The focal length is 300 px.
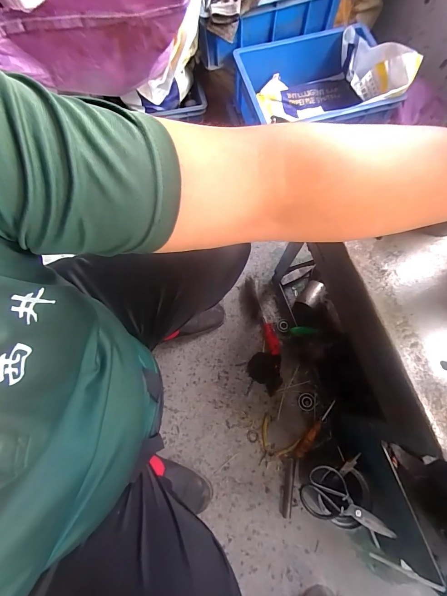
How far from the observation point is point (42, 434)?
0.27 metres

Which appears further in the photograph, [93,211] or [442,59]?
[442,59]

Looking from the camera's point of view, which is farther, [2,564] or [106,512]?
[106,512]

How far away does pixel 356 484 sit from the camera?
658 mm

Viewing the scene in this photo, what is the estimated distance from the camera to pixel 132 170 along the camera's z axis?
7.89 inches

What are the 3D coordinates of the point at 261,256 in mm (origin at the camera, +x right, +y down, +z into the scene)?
(122, -131, 969)

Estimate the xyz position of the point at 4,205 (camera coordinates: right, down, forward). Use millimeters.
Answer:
(-129, -54, 179)

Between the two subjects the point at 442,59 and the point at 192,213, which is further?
the point at 442,59

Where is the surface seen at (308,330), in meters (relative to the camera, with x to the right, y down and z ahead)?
(0.238, 0.090, 0.858)

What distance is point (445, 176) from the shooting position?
231 mm

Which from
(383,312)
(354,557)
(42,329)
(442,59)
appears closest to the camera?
(42,329)

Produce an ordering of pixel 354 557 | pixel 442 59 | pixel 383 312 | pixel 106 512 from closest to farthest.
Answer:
pixel 106 512 < pixel 383 312 < pixel 354 557 < pixel 442 59

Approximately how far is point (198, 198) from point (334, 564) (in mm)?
951

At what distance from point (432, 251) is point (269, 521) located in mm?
738

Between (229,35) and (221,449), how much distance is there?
107.8cm

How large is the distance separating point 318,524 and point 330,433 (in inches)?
8.70

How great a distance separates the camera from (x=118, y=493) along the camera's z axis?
38.2 centimetres

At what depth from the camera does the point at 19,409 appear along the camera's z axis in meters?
0.24

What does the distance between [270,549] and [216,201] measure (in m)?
0.90

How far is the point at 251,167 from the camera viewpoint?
217 mm

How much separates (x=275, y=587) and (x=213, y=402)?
1.491ft

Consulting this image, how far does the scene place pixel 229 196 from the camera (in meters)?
0.22

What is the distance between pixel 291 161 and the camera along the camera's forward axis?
0.21 meters
